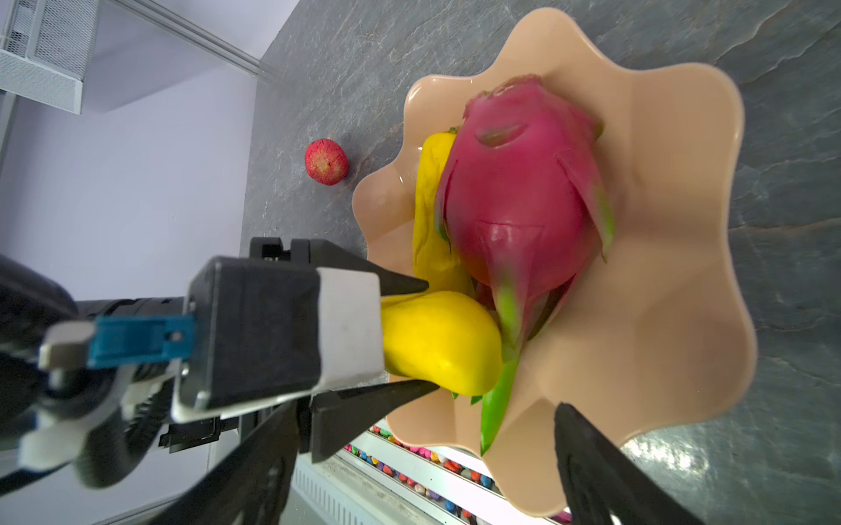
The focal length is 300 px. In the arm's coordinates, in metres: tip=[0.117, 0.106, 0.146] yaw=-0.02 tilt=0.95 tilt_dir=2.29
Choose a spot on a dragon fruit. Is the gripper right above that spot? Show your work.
Dragon fruit: at (524, 217)
Where the gripper would land: (552, 369)
Gap right in the image ≈ 0.017 m (as if seen from straight overhead; perspective puts the point's pixel left of the landing spot)
Gap up in the image ≈ 0.071 m
Image right, in the arm's axes = (cos(yaw), sin(yaw)) = (cos(-0.02), sin(-0.02)) = (1.000, -0.020)
Image up, in the arm's axes = (-sin(yaw), cos(yaw)) = (0.020, 1.000)
Move = gap right * image right + gap up * image up = 0.017 * (1.000, -0.020) + 0.071 * (0.020, 1.000) = (0.018, 0.071) m
Target = tip + move = (0.117, 0.106) + (0.018, 0.071) = (0.135, 0.177) m
Length of the move = sqrt(0.018^2 + 0.071^2) = 0.073 m
Lined up (within 0.02 m)? 0.073 >= 0.02, so no
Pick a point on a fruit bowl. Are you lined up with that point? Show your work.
Fruit bowl: at (644, 352)
Where the gripper would land: (552, 369)
Gap right in the image ≈ 0.049 m
Gap up in the image ≈ 0.015 m
Image right, in the arm's axes = (cos(yaw), sin(yaw)) = (cos(-0.02), sin(-0.02)) = (1.000, -0.020)
Image up, in the arm's axes = (-sin(yaw), cos(yaw)) = (0.020, 1.000)
Move = gap right * image right + gap up * image up = 0.049 * (1.000, -0.020) + 0.015 * (0.020, 1.000) = (0.049, 0.014) m
Target = tip + move = (0.117, 0.106) + (0.049, 0.014) = (0.166, 0.120) m
Length of the move = sqrt(0.049^2 + 0.014^2) = 0.051 m
Lined up (within 0.02 m)? 0.051 >= 0.02, so no
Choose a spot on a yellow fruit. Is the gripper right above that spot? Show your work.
Yellow fruit: at (442, 341)
Where the gripper would land: (552, 369)
Gap right in the image ≈ -0.025 m
Gap up in the image ≈ 0.018 m
Image right, in the arm's axes = (cos(yaw), sin(yaw)) = (cos(-0.02), sin(-0.02)) = (1.000, -0.020)
Image up, in the arm's axes = (-sin(yaw), cos(yaw)) = (0.020, 1.000)
Move = gap right * image right + gap up * image up = -0.025 * (1.000, -0.020) + 0.018 * (0.020, 1.000) = (-0.025, 0.018) m
Target = tip + move = (0.117, 0.106) + (-0.025, 0.018) = (0.092, 0.124) m
Length of the move = sqrt((-0.025)^2 + 0.018^2) = 0.031 m
Lined up (within 0.02 m)? 0.031 >= 0.02, so no
